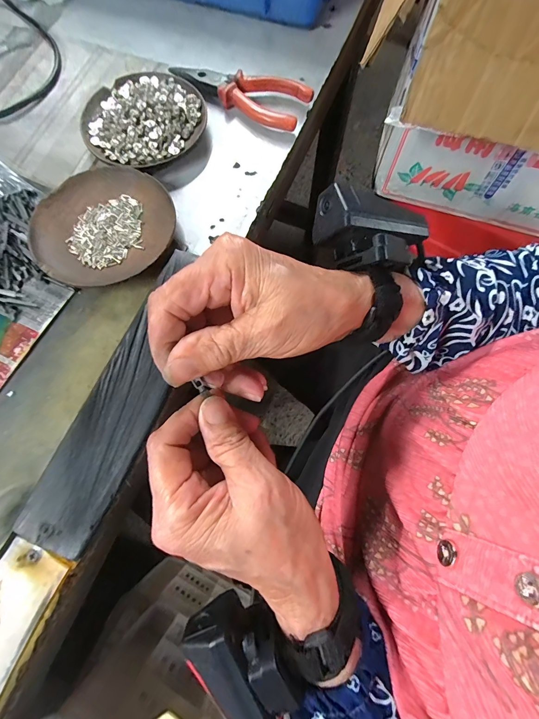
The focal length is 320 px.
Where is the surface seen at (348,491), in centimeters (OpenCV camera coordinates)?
(6.7, 11.1, 27.3)

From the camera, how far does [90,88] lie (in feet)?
1.091

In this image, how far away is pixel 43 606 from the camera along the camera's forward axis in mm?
195

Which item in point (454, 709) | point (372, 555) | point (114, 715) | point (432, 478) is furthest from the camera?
point (114, 715)

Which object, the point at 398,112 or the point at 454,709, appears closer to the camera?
the point at 454,709

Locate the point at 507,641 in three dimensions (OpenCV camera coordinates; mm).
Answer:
(98, 117, 134)

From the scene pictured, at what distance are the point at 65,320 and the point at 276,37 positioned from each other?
378 mm

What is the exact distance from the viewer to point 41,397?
0.784 ft

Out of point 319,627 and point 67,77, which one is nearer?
point 319,627

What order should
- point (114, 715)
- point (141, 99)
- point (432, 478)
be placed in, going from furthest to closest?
point (114, 715) > point (141, 99) > point (432, 478)

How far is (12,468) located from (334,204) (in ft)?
0.890

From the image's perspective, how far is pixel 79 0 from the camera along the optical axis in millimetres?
375

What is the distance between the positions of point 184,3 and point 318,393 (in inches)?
19.52

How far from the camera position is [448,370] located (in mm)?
258

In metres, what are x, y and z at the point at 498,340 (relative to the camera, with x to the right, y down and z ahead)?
(0.171, -0.014, 0.242)

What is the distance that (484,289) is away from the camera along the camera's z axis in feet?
0.754

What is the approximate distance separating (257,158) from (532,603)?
36.0 cm

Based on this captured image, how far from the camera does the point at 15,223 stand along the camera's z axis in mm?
270

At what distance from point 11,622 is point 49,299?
0.217 m

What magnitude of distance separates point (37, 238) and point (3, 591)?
0.818ft

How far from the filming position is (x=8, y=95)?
1.091 feet

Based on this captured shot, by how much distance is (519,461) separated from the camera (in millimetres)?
154

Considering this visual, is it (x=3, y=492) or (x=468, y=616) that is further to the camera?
(x=3, y=492)
